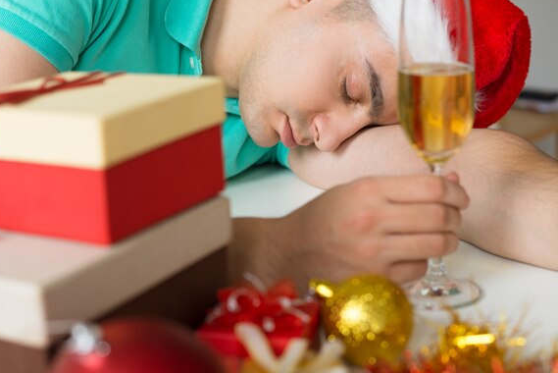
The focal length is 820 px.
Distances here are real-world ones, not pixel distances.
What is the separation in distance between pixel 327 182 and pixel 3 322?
81cm

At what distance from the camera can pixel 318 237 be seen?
0.86 m

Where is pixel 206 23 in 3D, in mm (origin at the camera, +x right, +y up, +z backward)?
(-133, 299, -1512)

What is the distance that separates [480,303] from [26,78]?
68 cm

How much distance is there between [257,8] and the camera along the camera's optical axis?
150cm

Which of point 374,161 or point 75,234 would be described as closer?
point 75,234

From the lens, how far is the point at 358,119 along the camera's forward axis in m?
1.29

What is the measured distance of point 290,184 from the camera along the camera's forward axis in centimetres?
135

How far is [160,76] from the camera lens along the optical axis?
706mm

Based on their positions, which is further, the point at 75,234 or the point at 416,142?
the point at 416,142

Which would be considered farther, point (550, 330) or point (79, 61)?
point (79, 61)

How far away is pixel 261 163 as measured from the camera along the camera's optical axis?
1505 mm

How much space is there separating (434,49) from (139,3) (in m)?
0.66

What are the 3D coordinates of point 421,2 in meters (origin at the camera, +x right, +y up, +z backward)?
(0.15, 0.20, -0.89)

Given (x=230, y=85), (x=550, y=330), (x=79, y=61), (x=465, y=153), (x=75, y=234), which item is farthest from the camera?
(x=230, y=85)

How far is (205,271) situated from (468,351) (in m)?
0.22

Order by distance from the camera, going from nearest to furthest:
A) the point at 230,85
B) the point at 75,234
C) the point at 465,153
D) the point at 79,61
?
1. the point at 75,234
2. the point at 465,153
3. the point at 79,61
4. the point at 230,85

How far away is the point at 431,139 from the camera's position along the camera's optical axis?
859mm

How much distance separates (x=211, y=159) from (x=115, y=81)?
102 millimetres

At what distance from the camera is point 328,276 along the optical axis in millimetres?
858

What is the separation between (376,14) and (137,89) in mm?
723

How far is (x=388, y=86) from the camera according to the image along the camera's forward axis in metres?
1.26

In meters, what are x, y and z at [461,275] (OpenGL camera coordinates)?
(0.21, -0.10, -0.94)
